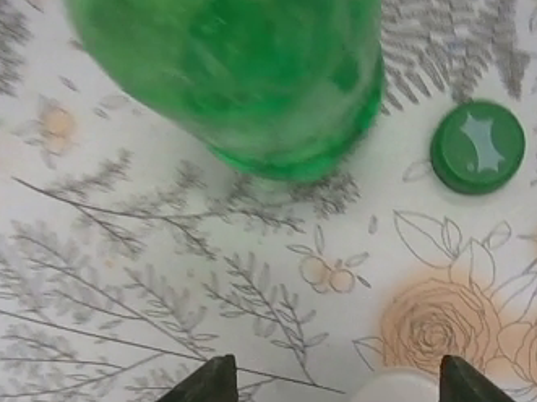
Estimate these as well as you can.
Q1. Suppose a depth sensor's output is colored so far things are bright and near things are dark. Which of the green cap seen at x=477, y=149 or the small green bottle seen at x=224, y=7 shows up brighter?
A1. the green cap

Q2. Which direction, right or left from the camera's perspective, does the small green bottle seen at x=224, y=7 travel if someone pushes it directly away from the green cap seen at x=477, y=149?
A2. left

Q3. Which sits closer to the frame's right border: the green cap seen at x=477, y=149 or the small green bottle seen at x=224, y=7?
A3. the green cap

Q4. When rendering a z-buffer whose values increase with distance from the camera, which has the larger value, the small green bottle seen at x=224, y=7 or the green cap seen at x=477, y=149?
A4. the green cap

